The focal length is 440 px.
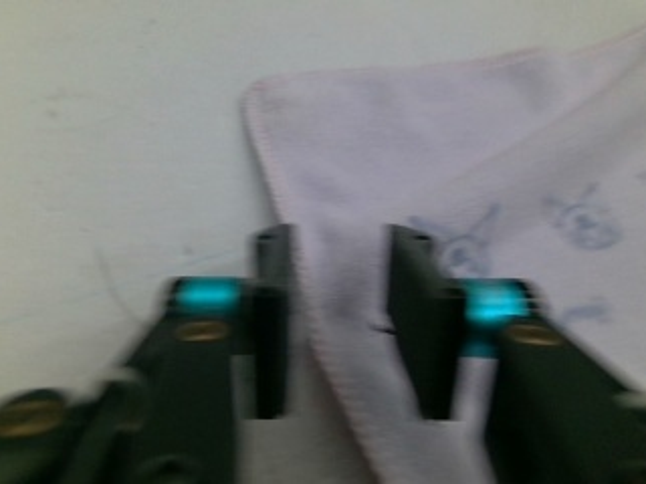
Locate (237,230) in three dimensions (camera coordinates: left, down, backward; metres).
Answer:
(0.026, -0.003, -0.130)

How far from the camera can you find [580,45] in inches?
8.74

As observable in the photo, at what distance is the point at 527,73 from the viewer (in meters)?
0.201

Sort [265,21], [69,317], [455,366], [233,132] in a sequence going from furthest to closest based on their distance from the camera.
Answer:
1. [265,21]
2. [233,132]
3. [69,317]
4. [455,366]

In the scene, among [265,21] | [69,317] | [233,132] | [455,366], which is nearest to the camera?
[455,366]

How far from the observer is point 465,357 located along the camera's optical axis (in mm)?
77

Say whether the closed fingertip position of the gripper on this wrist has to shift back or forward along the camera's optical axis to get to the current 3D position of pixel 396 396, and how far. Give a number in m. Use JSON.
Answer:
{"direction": "back", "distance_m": 0.020}

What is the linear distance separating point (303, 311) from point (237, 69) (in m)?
0.112

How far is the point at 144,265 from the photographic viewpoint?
119 mm

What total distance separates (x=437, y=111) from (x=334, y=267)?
3.83 inches

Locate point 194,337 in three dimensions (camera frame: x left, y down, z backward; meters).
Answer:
(0.019, 0.014, -0.065)

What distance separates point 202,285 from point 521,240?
0.111m

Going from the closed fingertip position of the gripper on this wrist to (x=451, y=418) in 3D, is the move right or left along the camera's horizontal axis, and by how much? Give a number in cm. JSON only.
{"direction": "right", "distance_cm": 2.0}

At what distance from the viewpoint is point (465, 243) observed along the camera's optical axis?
13.6 cm

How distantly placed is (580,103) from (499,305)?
16.0 centimetres

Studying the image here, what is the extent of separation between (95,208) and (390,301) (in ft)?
0.294

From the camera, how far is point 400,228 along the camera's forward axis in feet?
0.326

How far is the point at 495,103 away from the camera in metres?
0.185

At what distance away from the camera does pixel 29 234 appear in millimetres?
117

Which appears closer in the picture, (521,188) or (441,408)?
(441,408)

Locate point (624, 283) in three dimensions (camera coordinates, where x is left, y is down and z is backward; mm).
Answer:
(-96, 13, -145)

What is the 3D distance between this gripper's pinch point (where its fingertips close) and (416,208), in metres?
0.039

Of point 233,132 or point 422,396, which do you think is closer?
point 422,396

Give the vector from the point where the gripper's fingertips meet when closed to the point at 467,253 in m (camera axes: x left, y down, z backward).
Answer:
(-0.039, -0.004, -0.017)

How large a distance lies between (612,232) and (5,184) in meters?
0.198

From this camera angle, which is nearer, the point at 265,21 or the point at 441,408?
the point at 441,408

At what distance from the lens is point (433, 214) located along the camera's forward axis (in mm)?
138
